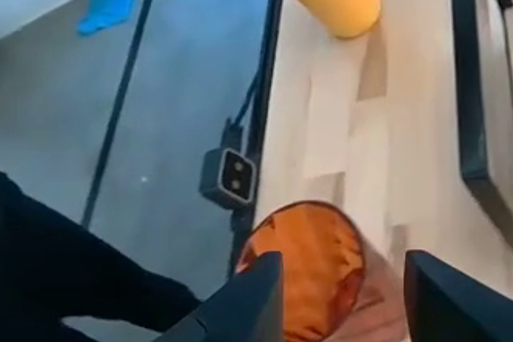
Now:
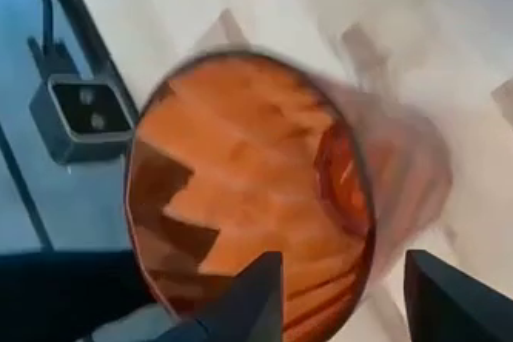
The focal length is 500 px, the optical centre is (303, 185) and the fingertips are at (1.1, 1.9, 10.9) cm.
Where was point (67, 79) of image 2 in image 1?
[235, 152]
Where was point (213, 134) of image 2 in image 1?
[298, 235]
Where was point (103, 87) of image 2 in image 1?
[249, 166]
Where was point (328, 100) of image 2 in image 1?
[363, 254]
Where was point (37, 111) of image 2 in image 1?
[208, 160]
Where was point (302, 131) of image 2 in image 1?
[343, 261]
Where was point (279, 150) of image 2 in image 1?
[326, 262]
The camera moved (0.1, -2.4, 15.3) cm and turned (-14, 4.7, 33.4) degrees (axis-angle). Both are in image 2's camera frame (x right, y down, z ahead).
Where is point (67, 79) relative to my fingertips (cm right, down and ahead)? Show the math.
In image 1: (235, 152)
Lens distortion: small
Corrected for the turn = (235, 152) rotated by (14, -4.7, -33.4) degrees = (148, 89)
Disparity in x = 148 - 67 = 81 px
Pixels from centre = 148 - 303 = -155 px
Depth = (focal length × move right - pixels from centre × move ahead) / disparity = (500 × 0.1 - (-155) × 15.3) / 81 = (50 - (-2371.5)) / 81 = 2421.5 / 81 = 29.9 cm
Right of the camera = (x - centre x) × depth / focal length = (67 - 303) × 29.9 / 500 = -14.1 cm
Down from the camera = (y - centre y) × depth / focal length = (79 - 185) × 29.9 / 500 = -6.3 cm
Offset = (right, down, depth) - fingertips = (-14.1, -6.3, 29.9) - (1.1, 1.9, 10.9) = (-15.2, -8.2, 19.0) cm
Would closing now pinch that exact spot? no
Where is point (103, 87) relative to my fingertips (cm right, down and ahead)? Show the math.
In image 1: (249, 166)
Lens distortion: small
Corrected for the turn = (249, 166) rotated by (14, -4.7, -33.4) degrees = (170, 93)
Disparity in x = 170 - 103 = 67 px
Pixels from centre = 170 - 303 = -133 px
Depth = (focal length × move right - pixels from centre × move ahead) / disparity = (500 × 0.1 - (-133) × 15.3) / 67 = (50 - (-2034.9)) / 67 = 2084.9 / 67 = 31.1 cm
Right of the camera = (x - centre x) × depth / focal length = (103 - 303) × 31.1 / 500 = -12.4 cm
Down from the camera = (y - centre y) × depth / focal length = (87 - 185) × 31.1 / 500 = -6.1 cm
Offset = (right, down, depth) - fingertips = (-12.4, -6.1, 31.1) - (1.1, 1.9, 10.9) = (-13.5, -8.0, 20.2) cm
Would closing now pinch that exact spot? no
